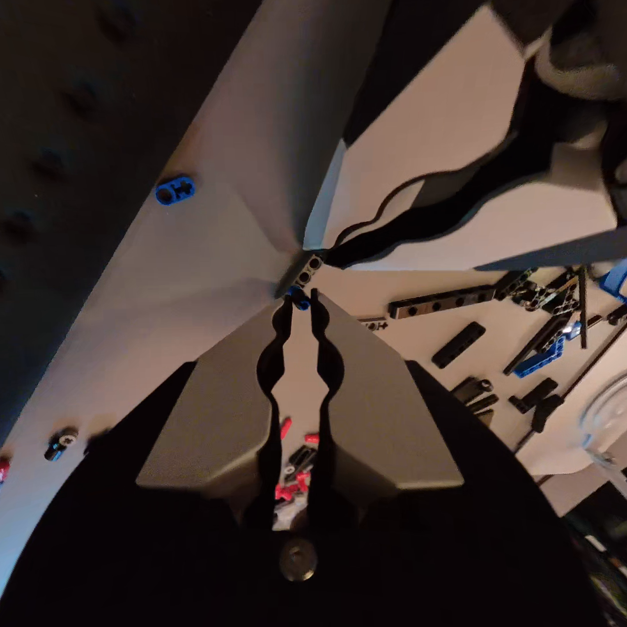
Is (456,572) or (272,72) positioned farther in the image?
(272,72)

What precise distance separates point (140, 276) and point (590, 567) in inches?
15.70

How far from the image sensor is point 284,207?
148 millimetres

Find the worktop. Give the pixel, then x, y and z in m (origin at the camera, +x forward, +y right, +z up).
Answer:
[172,277], at (0.145, -0.063, 0.015)

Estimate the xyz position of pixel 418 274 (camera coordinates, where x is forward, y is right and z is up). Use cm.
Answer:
(19.1, 5.9, 2.1)

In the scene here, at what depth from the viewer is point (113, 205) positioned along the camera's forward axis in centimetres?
11.4

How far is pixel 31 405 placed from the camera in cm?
15.0

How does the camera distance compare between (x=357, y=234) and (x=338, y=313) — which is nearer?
(x=338, y=313)

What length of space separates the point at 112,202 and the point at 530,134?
131mm

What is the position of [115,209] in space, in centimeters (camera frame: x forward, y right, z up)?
(11.6, -7.0, 3.6)

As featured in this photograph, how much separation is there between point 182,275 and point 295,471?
16.3 centimetres

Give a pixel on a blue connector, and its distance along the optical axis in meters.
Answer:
[175,190], 0.127 meters

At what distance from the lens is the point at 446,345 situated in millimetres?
227

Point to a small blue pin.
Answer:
(298, 296)

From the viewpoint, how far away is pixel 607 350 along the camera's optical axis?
0.296m

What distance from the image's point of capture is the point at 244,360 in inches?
3.67

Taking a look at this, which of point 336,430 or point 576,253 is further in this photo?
point 576,253

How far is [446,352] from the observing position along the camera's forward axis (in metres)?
0.223

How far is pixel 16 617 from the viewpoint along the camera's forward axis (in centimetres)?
4.3

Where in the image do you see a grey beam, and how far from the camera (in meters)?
(306, 271), 0.158 meters

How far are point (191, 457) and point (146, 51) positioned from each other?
0.361ft
